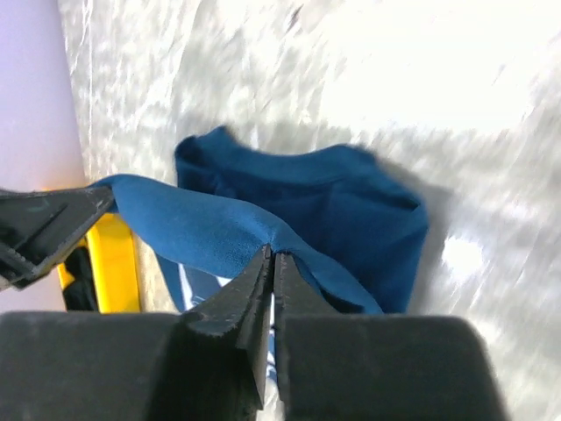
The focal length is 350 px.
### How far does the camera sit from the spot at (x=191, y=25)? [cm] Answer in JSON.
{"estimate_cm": 31.1}

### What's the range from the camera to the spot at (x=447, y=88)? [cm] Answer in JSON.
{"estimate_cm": 17.7}

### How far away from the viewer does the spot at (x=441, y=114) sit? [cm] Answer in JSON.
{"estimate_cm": 18.2}

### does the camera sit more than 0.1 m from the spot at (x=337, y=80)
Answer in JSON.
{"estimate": true}

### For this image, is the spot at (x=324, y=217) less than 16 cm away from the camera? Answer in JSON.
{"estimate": false}

